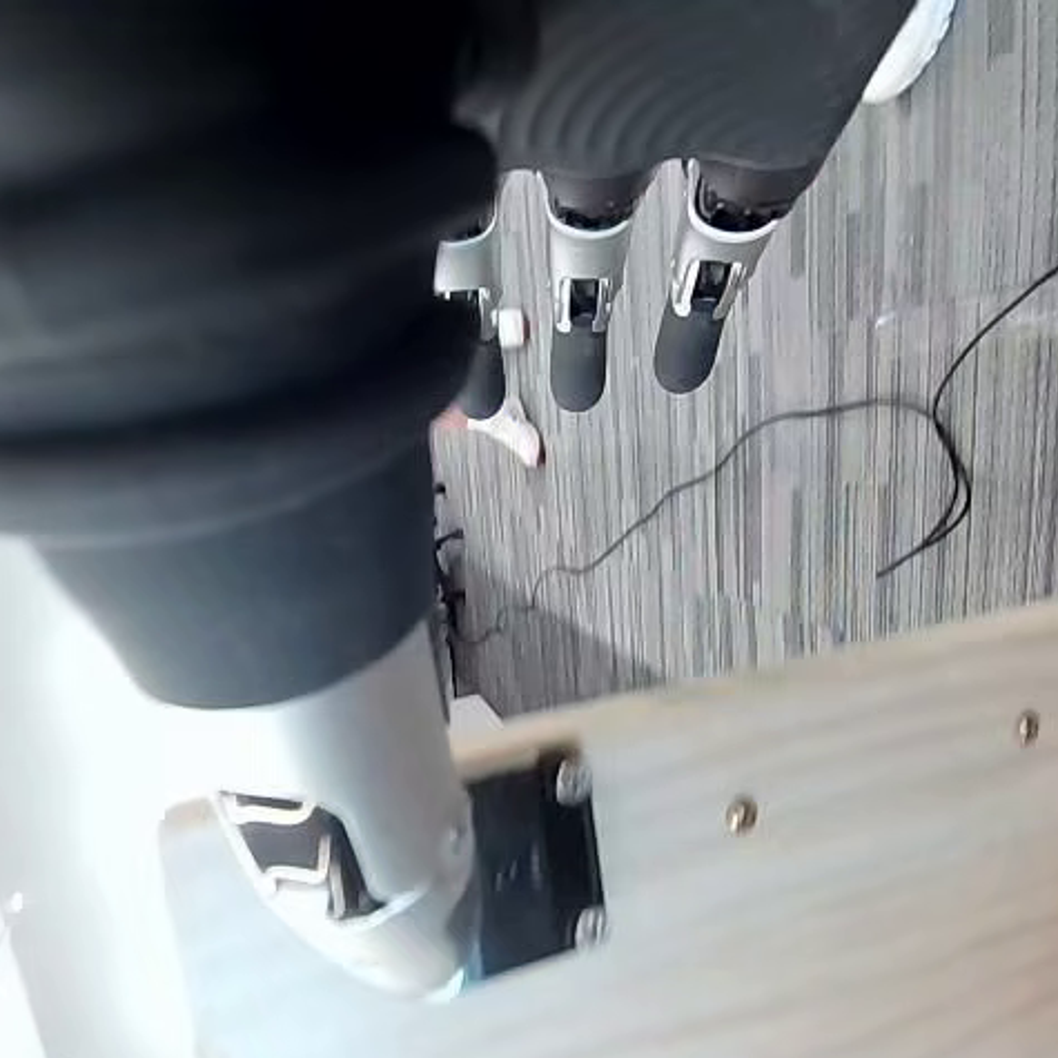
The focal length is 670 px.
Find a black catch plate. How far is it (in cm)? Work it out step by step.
Position in the image: (529, 872)
Edges: (518, 764), (540, 960)
Apparent span = sqrt((540 - 518)^2 + (960 - 764)^2) = 197 px
True span ≈ 4.3 cm
Distance from the camera = focal length * true span / apparent span = 670 * 4.3 / 197 = 14.6 cm
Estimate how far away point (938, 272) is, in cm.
81.2
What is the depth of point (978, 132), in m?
0.741
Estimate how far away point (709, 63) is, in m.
0.060
